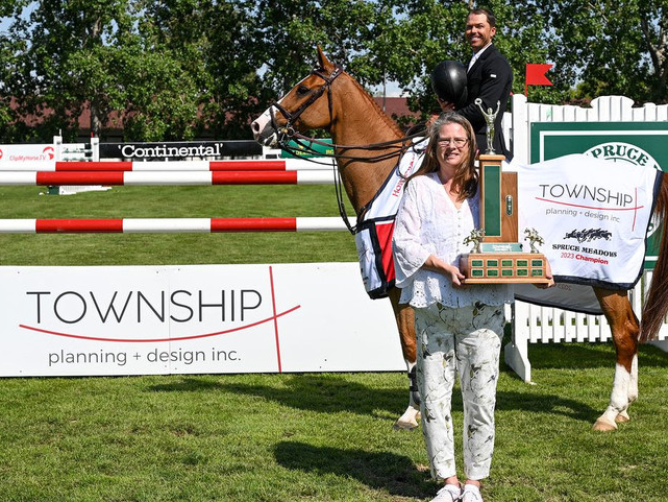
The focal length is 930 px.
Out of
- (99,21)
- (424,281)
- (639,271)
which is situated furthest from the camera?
(99,21)

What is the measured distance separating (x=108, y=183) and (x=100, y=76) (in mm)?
43264

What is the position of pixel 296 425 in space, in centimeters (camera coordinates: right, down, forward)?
(-22, 100, 539)

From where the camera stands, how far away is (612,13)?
4941 centimetres

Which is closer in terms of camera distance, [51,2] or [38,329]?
[38,329]

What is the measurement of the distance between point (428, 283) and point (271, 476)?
1331 millimetres

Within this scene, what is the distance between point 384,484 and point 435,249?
122 centimetres

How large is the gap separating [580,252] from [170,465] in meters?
2.56

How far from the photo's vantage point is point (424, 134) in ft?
17.7

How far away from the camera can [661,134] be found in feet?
21.9

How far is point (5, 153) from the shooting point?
2744 centimetres

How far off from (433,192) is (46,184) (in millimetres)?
3704

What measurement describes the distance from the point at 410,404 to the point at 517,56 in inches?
1707

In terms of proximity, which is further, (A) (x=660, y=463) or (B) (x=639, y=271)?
(B) (x=639, y=271)

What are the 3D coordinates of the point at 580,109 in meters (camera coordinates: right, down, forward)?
(1.77, -1.02, 6.68)

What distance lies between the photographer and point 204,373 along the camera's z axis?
663 cm

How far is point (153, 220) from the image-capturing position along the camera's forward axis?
6.78m

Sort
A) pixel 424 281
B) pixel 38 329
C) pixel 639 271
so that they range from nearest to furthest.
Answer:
pixel 424 281 → pixel 639 271 → pixel 38 329

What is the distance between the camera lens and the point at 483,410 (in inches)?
151

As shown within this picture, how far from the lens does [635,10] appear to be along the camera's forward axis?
1885 inches

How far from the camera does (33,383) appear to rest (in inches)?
253

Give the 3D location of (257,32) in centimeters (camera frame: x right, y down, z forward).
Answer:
(-412, -1180, 5062)
